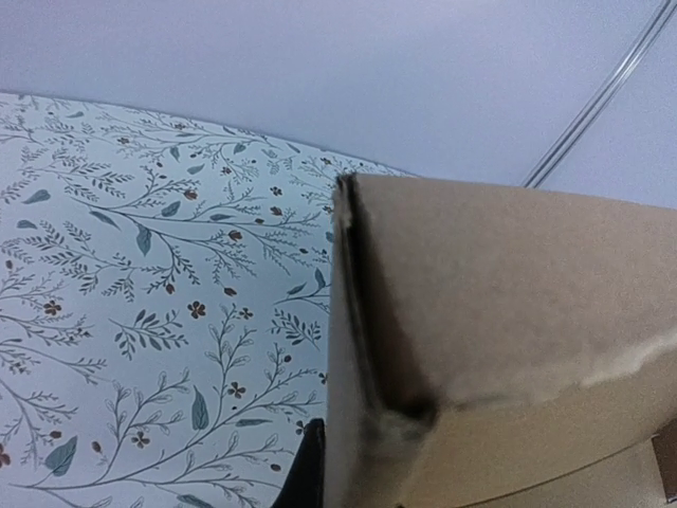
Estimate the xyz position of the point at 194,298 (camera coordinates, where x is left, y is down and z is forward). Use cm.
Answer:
(12.6, 4.5, 30.4)

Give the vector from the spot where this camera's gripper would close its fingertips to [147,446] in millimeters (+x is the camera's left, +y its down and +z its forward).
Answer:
(131, 85, 111)

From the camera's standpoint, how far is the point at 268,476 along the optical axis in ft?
0.211

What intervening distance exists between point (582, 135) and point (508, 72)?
0.313 meters

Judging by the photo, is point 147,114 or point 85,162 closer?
point 85,162

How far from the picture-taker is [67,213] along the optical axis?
28.8cm

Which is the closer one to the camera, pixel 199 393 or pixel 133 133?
pixel 199 393

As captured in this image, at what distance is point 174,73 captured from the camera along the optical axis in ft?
1.412

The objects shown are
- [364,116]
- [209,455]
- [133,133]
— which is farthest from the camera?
[364,116]

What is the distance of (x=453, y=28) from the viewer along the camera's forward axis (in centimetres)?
47.8

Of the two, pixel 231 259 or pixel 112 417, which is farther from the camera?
pixel 231 259

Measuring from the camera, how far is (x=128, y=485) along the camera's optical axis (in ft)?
0.583

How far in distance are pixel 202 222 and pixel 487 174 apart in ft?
2.124

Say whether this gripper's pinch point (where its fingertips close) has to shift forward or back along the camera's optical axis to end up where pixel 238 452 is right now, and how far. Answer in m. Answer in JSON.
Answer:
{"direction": "forward", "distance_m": 0.140}

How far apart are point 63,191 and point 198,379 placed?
244 millimetres

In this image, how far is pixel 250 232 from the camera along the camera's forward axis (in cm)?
39.1

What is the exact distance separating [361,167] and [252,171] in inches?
8.69

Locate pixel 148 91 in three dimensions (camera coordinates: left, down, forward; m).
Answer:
(0.267, -0.225, 0.436)

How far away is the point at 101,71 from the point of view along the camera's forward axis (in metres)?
0.386

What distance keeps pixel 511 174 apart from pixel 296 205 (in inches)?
23.24

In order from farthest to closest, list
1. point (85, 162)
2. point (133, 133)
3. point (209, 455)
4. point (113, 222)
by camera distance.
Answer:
1. point (133, 133)
2. point (85, 162)
3. point (113, 222)
4. point (209, 455)

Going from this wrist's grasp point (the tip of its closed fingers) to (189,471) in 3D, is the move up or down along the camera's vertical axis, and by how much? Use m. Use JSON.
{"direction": "down", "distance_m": 0.103}

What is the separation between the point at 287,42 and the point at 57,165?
1.110 ft

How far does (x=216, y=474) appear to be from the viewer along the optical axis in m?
0.213

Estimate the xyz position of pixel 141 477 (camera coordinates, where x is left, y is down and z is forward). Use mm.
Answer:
(131, 155, 186)

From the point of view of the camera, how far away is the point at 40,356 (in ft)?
0.655

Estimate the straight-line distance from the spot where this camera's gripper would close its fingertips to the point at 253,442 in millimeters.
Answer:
188
